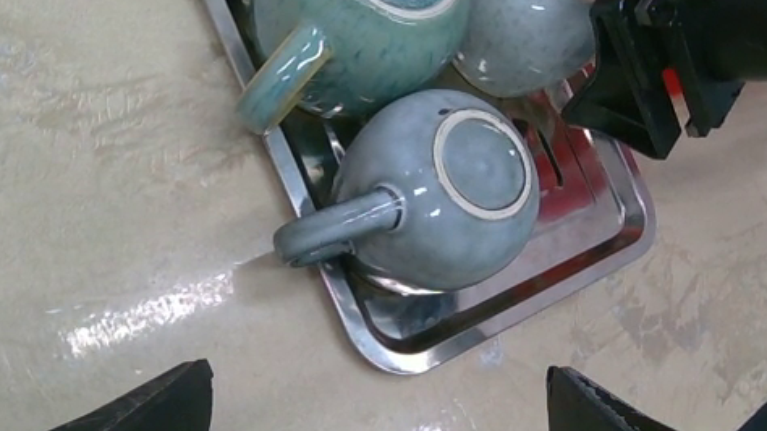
Would you say the mug located at 360,7 is left or right of the gripper?
A) right B) left
B) left
I need to center on the handle located at 321,235. Shift left or right?
A) left B) right
A) left
With 200 mm more along my pointing direction, would I still be short of the handle located at 321,235?
A) No B) Yes
A) No
